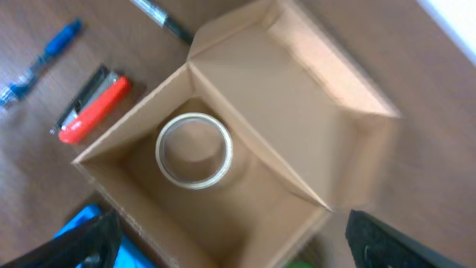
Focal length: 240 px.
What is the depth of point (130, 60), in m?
0.316
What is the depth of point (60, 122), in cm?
28.3
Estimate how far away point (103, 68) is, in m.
0.298
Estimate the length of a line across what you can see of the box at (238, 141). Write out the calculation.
Actual size: about 19.3 cm
Opposite edges: (174, 73), (318, 226)
Size in the image = sqrt((318 - 174)^2 + (226 - 73)^2) = 210 px
